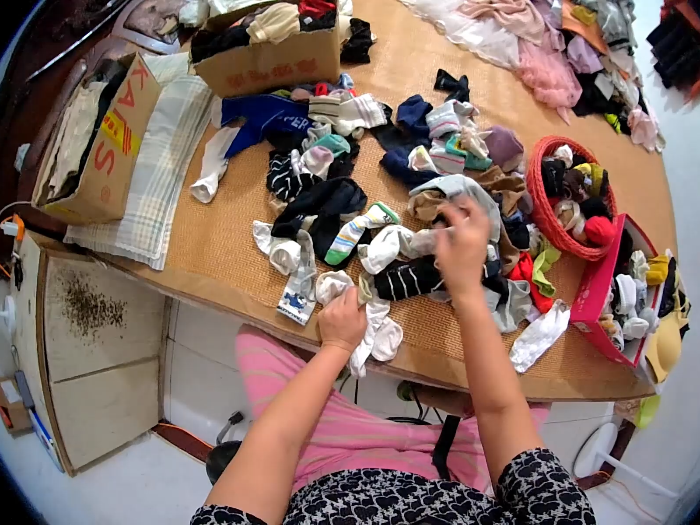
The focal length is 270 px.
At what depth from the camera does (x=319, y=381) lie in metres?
0.378

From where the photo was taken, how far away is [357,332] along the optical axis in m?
0.468

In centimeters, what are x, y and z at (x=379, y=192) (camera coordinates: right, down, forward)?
(5.8, -14.1, 52.5)

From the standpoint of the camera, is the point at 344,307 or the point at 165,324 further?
the point at 165,324

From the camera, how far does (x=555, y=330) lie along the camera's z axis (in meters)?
0.409

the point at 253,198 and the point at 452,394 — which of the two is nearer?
the point at 253,198

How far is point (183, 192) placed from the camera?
0.546 metres

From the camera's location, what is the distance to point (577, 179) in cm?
40.7

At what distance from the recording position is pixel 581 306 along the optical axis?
0.423 m

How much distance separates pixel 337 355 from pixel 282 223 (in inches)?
10.12

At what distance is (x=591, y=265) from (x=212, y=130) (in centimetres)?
102.6

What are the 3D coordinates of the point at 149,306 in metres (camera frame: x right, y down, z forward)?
(-0.748, 0.166, 0.791)

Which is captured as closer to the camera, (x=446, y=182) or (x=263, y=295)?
(x=446, y=182)

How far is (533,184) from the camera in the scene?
0.419 meters

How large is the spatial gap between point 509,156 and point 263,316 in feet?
1.988

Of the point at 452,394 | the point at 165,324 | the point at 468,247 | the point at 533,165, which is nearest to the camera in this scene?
the point at 468,247

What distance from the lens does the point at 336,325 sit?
0.453 metres

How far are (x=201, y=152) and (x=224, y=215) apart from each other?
0.699 feet

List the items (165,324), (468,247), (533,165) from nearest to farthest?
(468,247) < (533,165) < (165,324)

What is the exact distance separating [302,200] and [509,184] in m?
0.409

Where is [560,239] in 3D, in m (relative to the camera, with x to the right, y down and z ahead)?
(0.402, -0.044, 0.400)

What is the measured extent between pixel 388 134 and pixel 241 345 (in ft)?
1.803

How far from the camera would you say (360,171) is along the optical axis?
0.532 m
